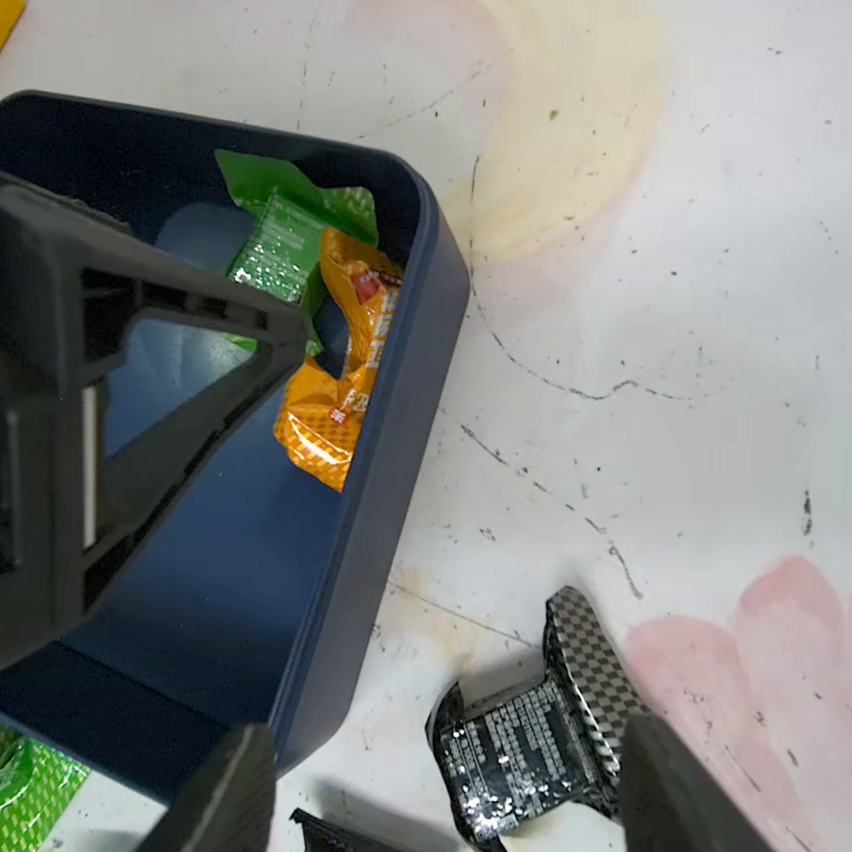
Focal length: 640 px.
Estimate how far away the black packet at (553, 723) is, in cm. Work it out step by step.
Actual span ~ 6.5 cm
Endpoints: (445, 784), (632, 680)
Span in the image = sqrt((632 - 445)**2 + (784 - 680)**2) = 214 px
Depth = focal length * actual span / span in the image = 640 * 6.5 / 214 = 19.4 cm
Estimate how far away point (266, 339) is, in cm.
14.7
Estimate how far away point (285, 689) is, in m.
0.172
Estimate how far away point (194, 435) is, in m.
0.136
